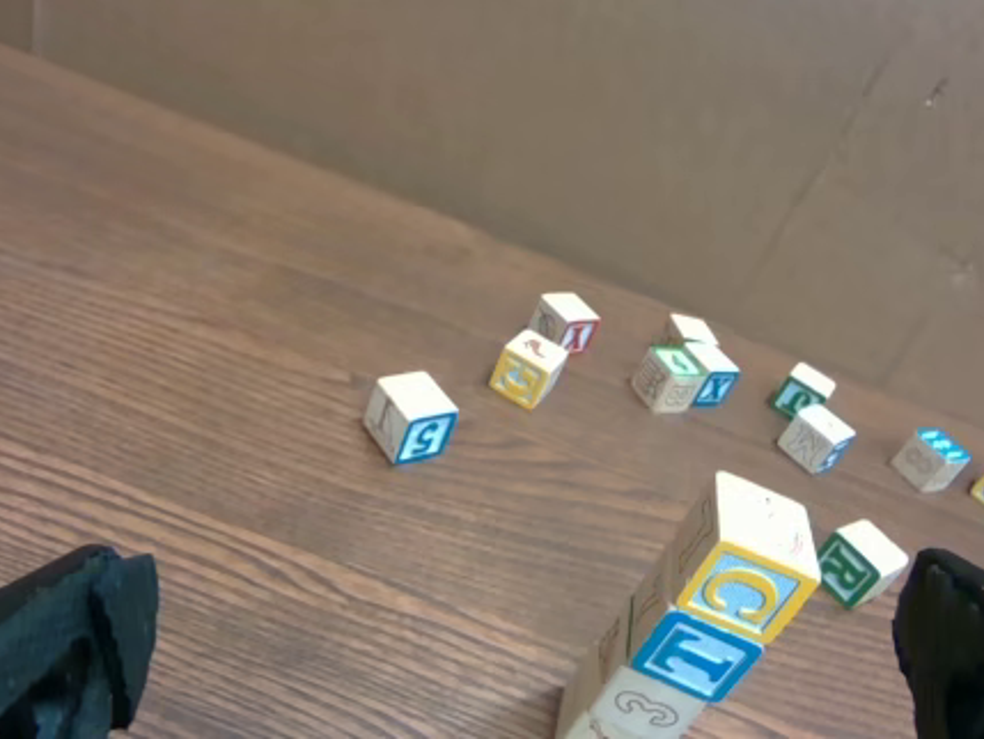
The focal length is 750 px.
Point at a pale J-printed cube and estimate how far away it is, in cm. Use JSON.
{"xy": [411, 416], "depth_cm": 33.8}
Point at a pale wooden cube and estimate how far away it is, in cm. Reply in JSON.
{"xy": [565, 322], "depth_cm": 47.6}
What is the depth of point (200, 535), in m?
0.283
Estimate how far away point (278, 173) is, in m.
0.582
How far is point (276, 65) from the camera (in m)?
0.618
